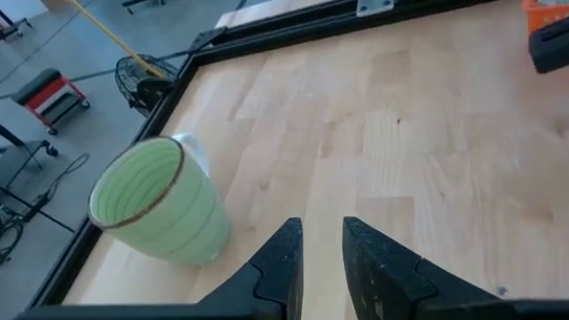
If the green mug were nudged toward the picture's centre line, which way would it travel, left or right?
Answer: right
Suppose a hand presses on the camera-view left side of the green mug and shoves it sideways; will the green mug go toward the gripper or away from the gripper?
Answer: toward the gripper
